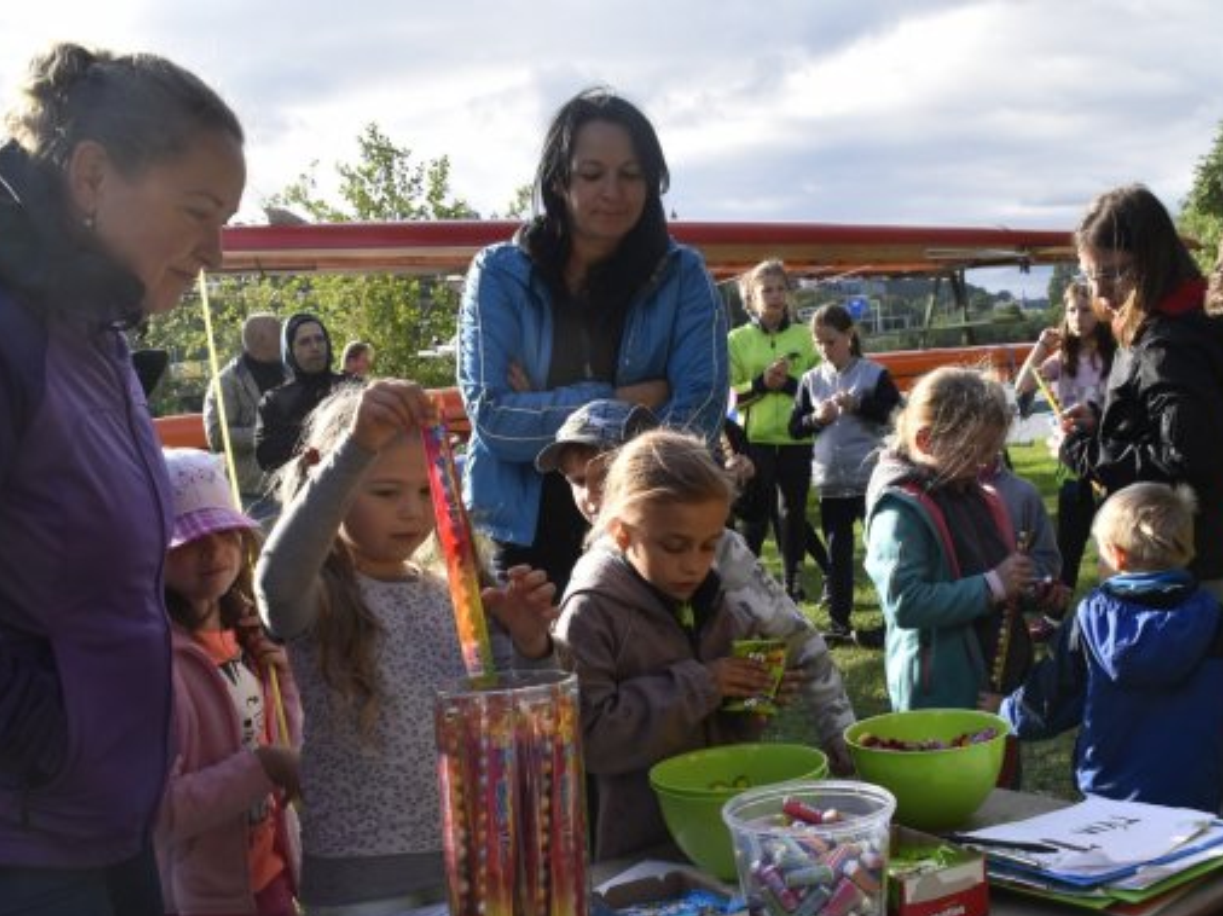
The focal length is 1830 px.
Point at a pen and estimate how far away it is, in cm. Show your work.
Pixel: (1001, 844)
Endpoints: (946, 837), (1057, 849)
Apparent size = √((1057 - 946)² + (849 - 837)²) = 112 px
Physical size ≈ 12.3 cm
Depth = focal length × physical size / apparent size = 1830 × 12.3 / 112 = 201.0 cm
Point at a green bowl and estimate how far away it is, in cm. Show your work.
Pixel: (716, 786)
Endpoints: (665, 827), (806, 745)
Apparent size = √((806 - 665)² + (827 - 745)²) = 163 px
Physical size ≈ 18.7 cm
Depth = focal length × physical size / apparent size = 1830 × 18.7 / 163 = 209.9 cm
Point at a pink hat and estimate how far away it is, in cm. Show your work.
Pixel: (201, 496)
Endpoints: (180, 450), (218, 530)
Apparent size = √((218 - 180)² + (530 - 450)²) = 89 px
Physical size ≈ 12.7 cm
Depth = focal length × physical size / apparent size = 1830 × 12.7 / 89 = 261.1 cm
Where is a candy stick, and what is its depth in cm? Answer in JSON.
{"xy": [501, 851], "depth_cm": 163.0}
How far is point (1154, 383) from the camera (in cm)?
333.6
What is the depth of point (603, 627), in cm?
241.4
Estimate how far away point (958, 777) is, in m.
2.08
